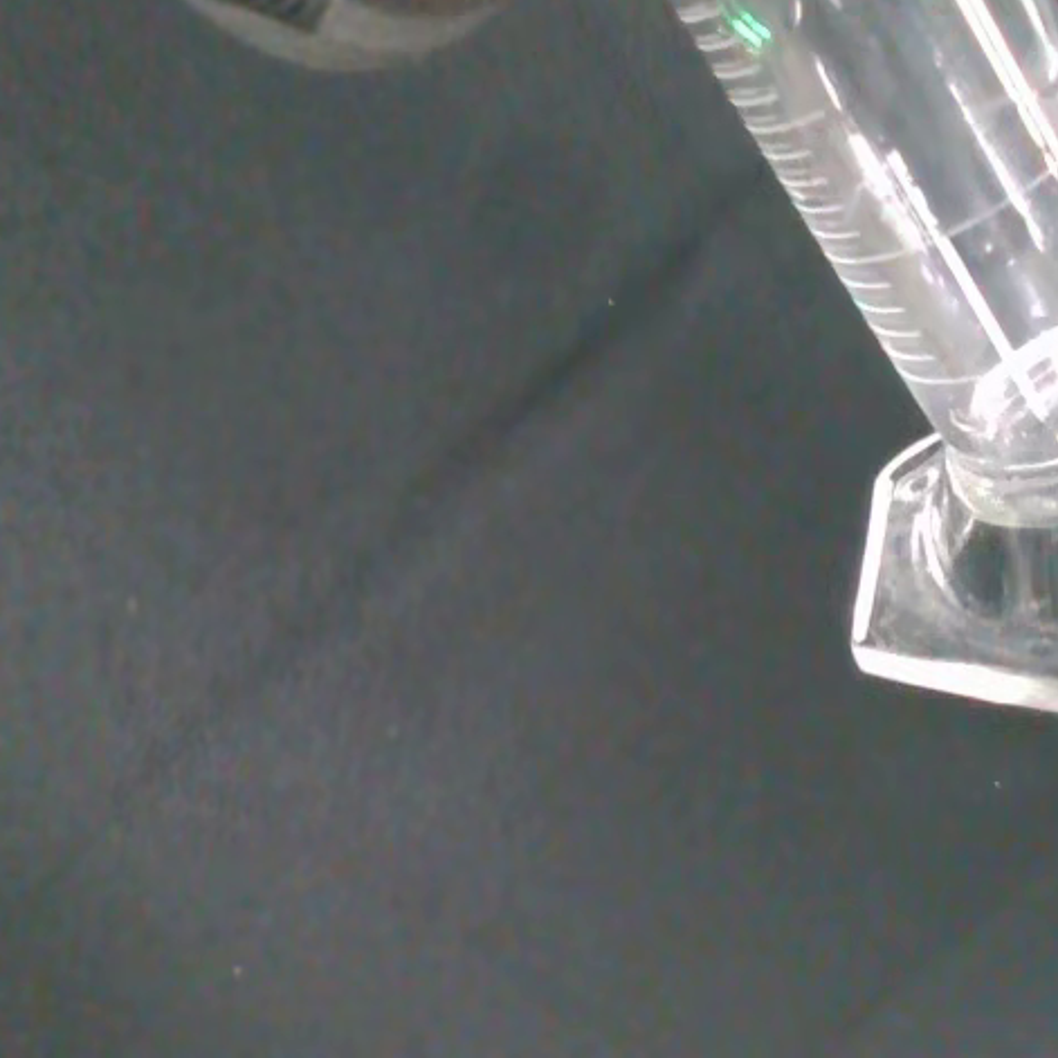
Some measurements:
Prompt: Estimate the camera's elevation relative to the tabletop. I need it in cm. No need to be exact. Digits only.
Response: 29

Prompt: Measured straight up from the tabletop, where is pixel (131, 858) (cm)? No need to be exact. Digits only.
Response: 0

